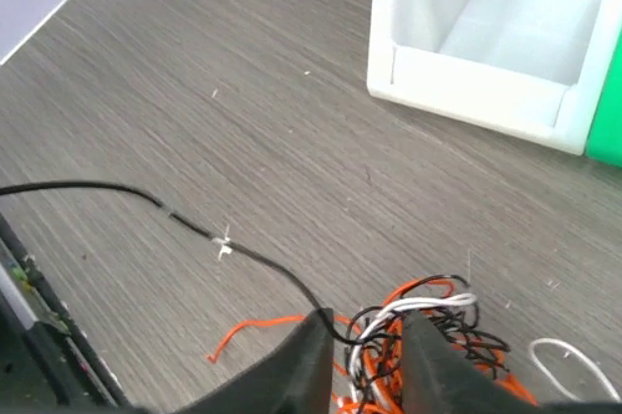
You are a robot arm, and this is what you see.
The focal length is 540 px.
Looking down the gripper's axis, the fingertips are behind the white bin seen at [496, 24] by 23.1 cm.
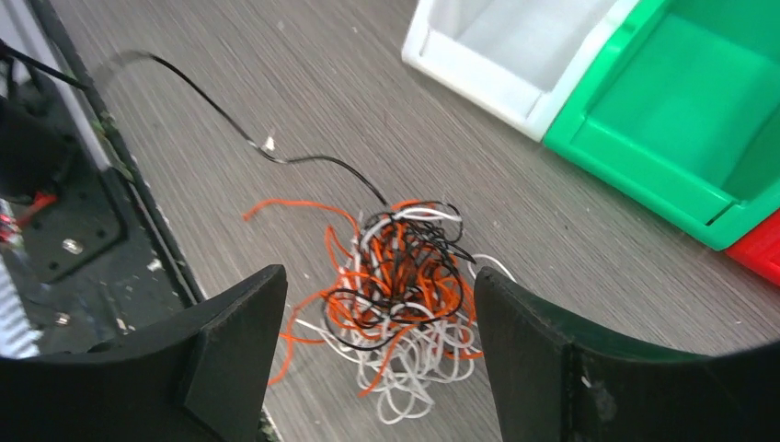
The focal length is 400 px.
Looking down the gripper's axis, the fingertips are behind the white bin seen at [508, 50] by 23.0 cm.
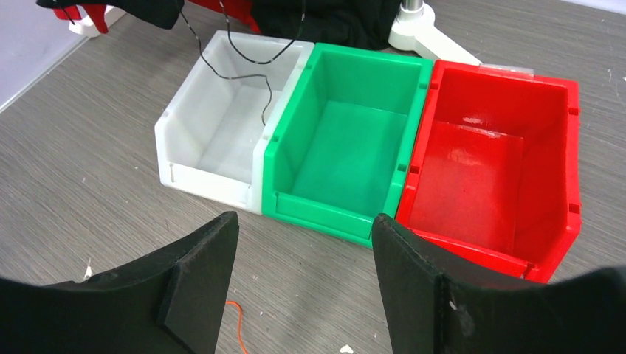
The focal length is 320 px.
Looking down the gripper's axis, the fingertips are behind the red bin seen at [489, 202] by 10.2 cm.
